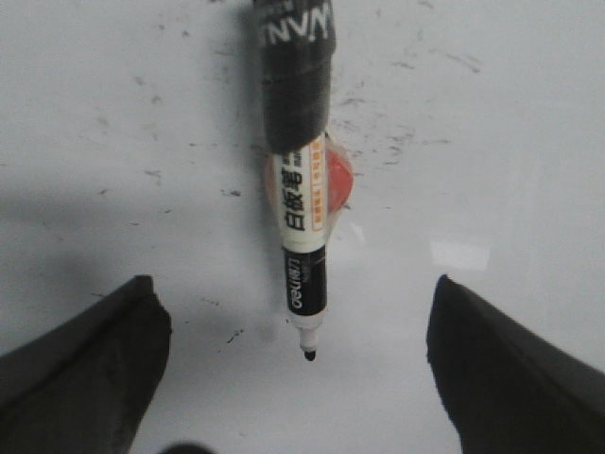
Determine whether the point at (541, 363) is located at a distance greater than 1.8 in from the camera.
yes
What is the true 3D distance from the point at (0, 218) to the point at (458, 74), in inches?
That's roughly 6.8 in.
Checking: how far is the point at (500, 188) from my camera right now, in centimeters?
I'd say 16.4 cm.
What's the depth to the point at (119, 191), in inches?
6.7 in from the camera.
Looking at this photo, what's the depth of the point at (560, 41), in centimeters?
That's 13.7 cm.
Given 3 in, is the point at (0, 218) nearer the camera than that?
no
